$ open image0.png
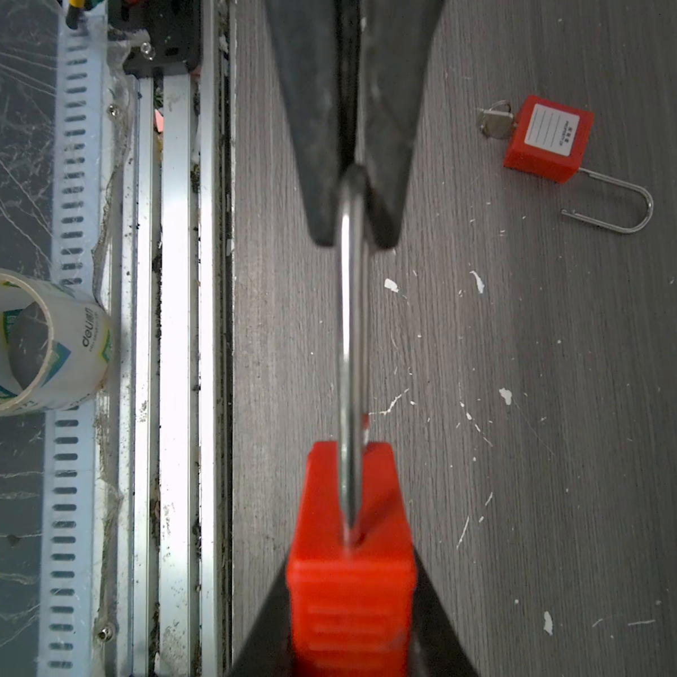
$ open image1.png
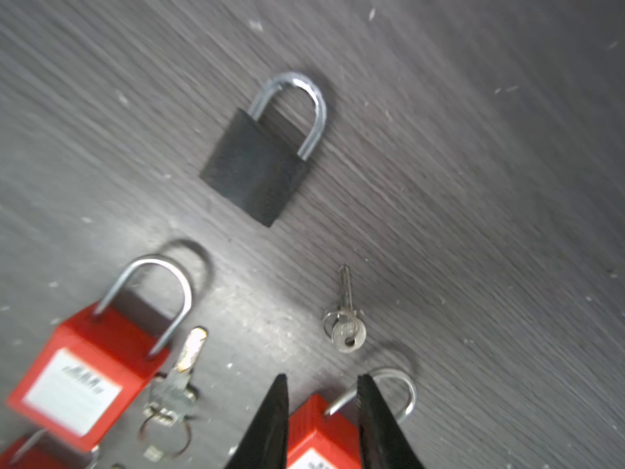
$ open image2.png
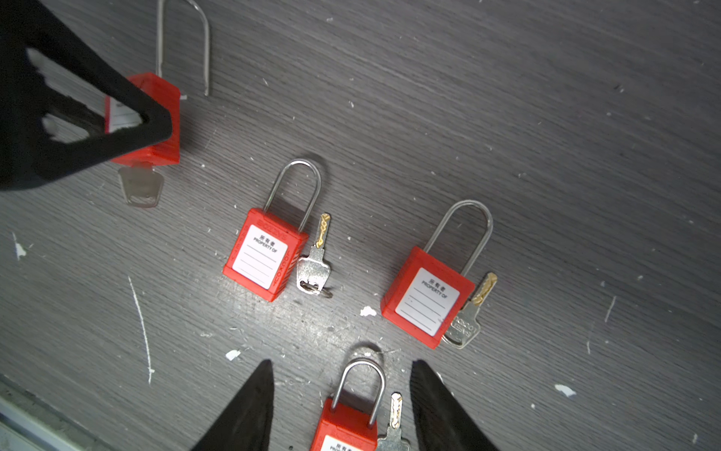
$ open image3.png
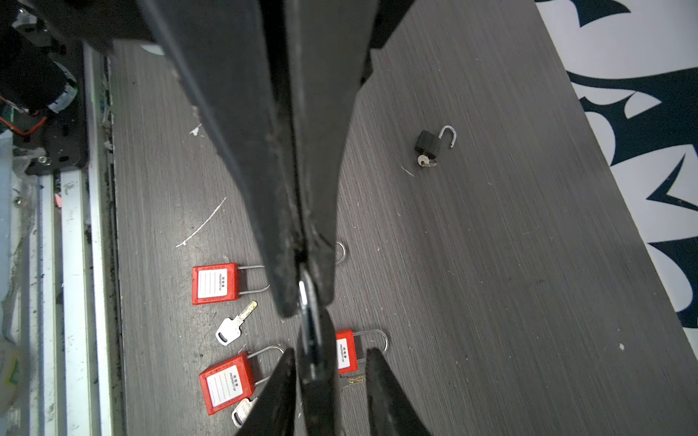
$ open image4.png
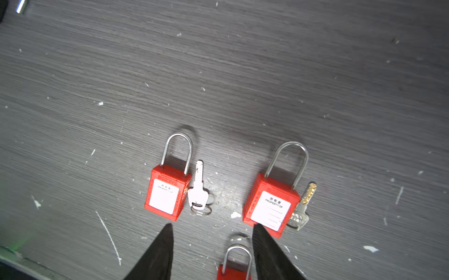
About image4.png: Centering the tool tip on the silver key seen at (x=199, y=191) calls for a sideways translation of 1.6 cm to the left.
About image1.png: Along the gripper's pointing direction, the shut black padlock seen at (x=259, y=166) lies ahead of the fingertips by 3.7 cm.
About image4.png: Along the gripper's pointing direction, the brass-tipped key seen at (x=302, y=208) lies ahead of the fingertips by 5.2 cm.
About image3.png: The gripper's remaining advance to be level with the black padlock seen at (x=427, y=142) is 29.4 cm.
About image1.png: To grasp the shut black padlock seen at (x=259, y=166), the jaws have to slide left.
